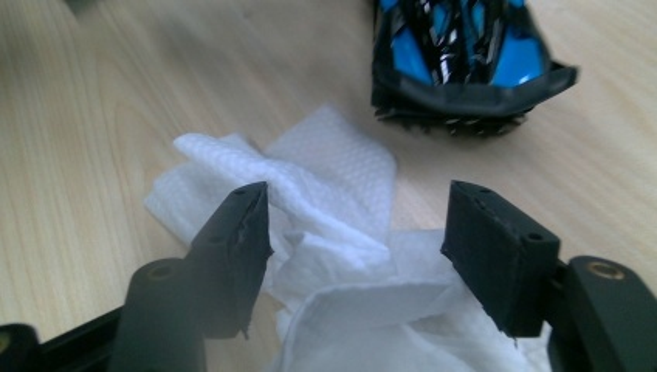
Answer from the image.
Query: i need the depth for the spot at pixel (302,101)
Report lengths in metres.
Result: 0.156
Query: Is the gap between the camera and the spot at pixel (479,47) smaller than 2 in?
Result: No
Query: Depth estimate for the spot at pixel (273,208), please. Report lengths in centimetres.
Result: 11.9
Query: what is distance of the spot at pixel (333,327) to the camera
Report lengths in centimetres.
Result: 9.5
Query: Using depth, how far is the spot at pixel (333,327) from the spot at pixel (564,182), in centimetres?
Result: 10.5
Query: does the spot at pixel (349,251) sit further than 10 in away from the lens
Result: No
